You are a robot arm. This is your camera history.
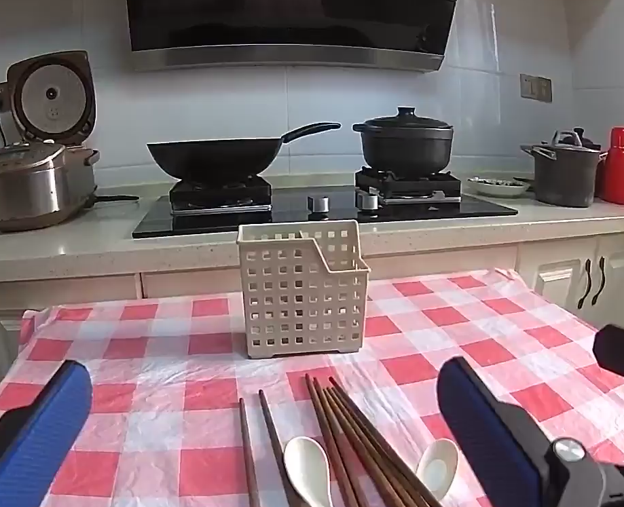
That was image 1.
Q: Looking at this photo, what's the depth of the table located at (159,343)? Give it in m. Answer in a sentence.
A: From where the picture was taken, the table located at (159,343) is about 0.519 meters away.
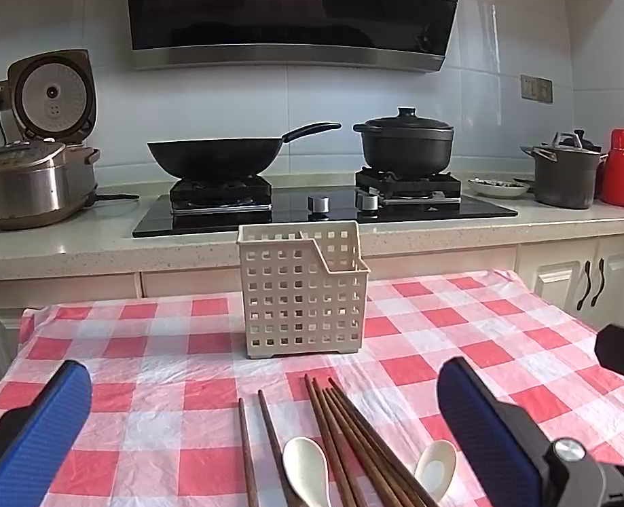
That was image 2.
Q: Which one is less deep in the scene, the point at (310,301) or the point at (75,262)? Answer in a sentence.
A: Weighing the point at (310,301) against the point at (75,262) for camera distance, the nearer is the point at (310,301).
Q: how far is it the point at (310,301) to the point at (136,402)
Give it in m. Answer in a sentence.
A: The point at (310,301) and the point at (136,402) are 0.225 meters apart.
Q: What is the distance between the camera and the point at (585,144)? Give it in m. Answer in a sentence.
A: Judging by eye, the point at (585,144) is 1.043 meters from the camera.
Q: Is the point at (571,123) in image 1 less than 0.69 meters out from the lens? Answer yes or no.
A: no
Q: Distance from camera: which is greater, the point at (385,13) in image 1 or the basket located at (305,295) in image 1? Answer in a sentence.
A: Seen from the camera, of the point at (385,13) in image 1 and the basket located at (305,295) in image 1 the further one is the point at (385,13) in image 1.
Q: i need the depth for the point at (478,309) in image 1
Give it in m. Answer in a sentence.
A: Measured from the camera, the point at (478,309) in image 1 is 0.614 meters away.
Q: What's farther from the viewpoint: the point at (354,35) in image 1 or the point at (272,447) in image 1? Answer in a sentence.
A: In terms of distance to the camera, between the point at (354,35) in image 1 and the point at (272,447) in image 1 the larger belongs to the point at (354,35) in image 1.
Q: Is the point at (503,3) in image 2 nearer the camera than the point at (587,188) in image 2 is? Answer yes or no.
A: no
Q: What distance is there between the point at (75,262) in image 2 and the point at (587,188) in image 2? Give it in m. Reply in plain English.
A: Straight-line distance, the point at (75,262) in image 2 to the point at (587,188) in image 2: 1.195 meters.
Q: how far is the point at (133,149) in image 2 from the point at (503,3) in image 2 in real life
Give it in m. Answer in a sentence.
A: The point at (133,149) in image 2 lies at a distance from the point at (503,3) in image 2 of about 1.416 meters.
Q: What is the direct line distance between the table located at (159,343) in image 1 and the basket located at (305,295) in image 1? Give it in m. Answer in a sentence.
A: Measured point to point, the table located at (159,343) in image 1 and the basket located at (305,295) in image 1 are 0.210 meters apart.
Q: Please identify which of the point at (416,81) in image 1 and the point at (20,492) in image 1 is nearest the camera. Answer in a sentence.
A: Of the point at (416,81) in image 1 and the point at (20,492) in image 1, the one in front from the camera's view is the point at (20,492) in image 1.
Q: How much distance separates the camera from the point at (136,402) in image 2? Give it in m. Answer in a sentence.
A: The distance from the camera to the point at (136,402) in image 2 is 0.392 meters.
